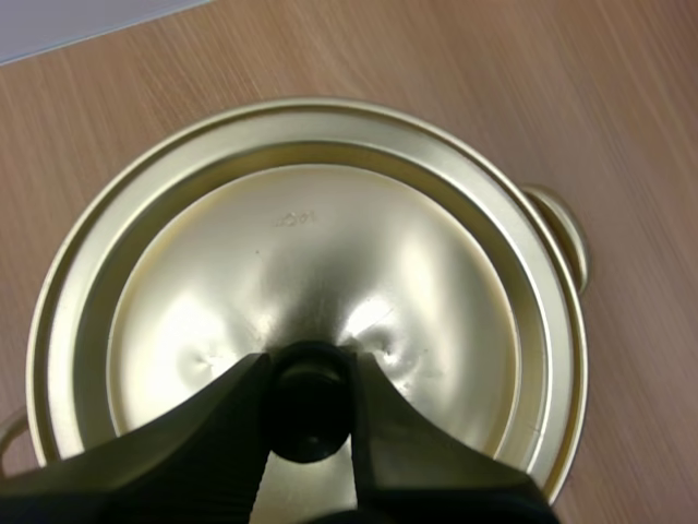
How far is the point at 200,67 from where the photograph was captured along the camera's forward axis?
24.2cm

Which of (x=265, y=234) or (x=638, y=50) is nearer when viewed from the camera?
(x=265, y=234)

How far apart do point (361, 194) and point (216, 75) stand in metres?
0.149

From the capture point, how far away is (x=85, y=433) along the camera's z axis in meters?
0.138

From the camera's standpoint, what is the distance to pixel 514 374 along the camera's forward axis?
0.149 metres

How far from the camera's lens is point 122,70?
9.40 inches

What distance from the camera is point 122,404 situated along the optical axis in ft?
0.476

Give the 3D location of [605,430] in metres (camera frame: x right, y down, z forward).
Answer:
(0.137, 0.093, 0.231)

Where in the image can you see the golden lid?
(328, 241)

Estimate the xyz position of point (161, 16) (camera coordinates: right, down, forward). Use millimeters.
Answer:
(-114, -142, 245)

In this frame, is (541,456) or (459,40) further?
(459,40)

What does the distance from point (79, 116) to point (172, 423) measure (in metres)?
0.226

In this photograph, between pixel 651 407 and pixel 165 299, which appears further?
pixel 651 407

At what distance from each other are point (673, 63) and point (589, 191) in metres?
0.106

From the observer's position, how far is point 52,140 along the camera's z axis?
9.12 inches

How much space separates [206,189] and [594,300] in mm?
216

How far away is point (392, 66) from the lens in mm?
252

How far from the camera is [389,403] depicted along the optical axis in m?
0.086
